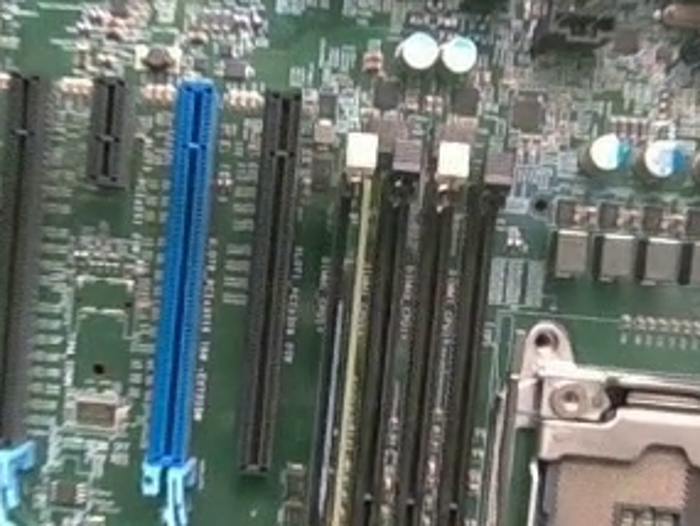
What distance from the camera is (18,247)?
22.4cm

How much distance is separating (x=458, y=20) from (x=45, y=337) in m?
0.126

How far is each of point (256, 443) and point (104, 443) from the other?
0.038m

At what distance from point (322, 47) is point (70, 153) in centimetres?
6.7

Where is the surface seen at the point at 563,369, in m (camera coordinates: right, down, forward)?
(0.050, 0.026, 0.237)

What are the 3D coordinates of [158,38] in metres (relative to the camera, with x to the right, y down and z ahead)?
(-0.047, -0.055, 0.233)

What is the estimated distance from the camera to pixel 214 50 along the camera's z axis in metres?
0.234

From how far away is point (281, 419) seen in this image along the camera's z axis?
235mm

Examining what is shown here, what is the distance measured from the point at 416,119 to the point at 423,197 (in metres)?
0.019

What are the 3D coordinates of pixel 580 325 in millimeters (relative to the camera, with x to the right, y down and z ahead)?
(55, 15, 240)

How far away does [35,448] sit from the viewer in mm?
231

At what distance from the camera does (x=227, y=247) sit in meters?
0.234

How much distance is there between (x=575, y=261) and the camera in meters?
0.235

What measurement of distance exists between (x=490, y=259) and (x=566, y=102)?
0.042 metres

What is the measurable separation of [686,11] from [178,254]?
0.132 metres

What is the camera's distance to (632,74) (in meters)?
0.241

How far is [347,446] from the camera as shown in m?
0.234

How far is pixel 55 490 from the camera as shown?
0.231 metres
